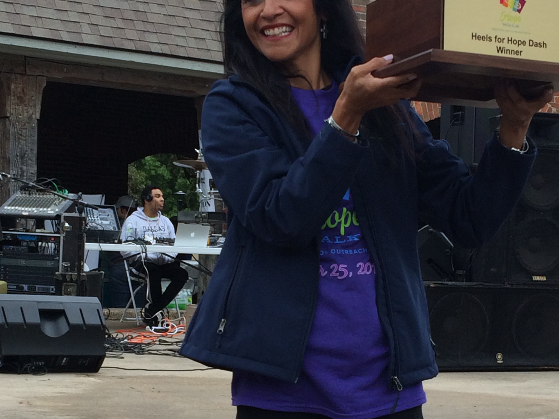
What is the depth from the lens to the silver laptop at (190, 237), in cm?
1106.2
